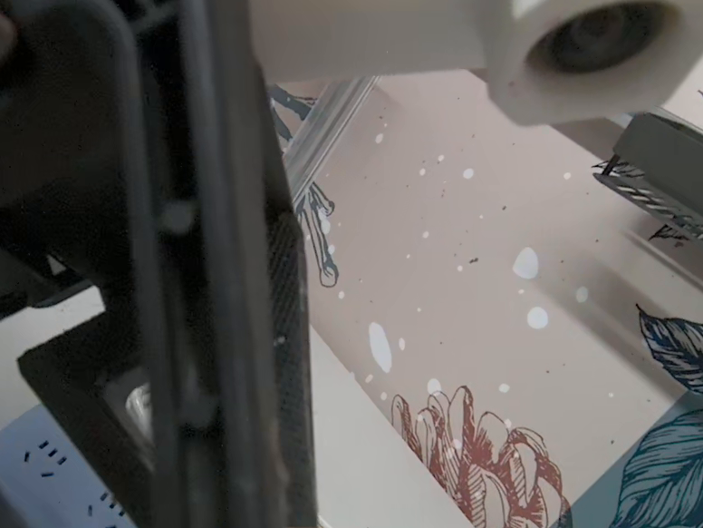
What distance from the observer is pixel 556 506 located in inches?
26.17

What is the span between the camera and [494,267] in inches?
30.04

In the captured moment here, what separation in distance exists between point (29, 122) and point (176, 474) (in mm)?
35

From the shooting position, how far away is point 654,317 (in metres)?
0.665

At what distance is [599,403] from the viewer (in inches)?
26.37

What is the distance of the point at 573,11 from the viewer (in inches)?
3.71

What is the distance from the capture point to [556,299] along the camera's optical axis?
71.8 centimetres

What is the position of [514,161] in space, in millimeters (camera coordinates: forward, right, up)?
(779, 188, 112)

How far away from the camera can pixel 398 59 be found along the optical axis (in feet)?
0.370

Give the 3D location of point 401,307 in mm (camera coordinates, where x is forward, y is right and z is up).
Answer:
(812, 60, -55)

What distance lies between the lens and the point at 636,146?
551 millimetres

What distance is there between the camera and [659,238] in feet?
2.231

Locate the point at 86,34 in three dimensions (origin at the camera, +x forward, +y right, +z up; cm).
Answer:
(5.2, -2.3, 1.9)

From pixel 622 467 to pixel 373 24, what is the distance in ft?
2.113
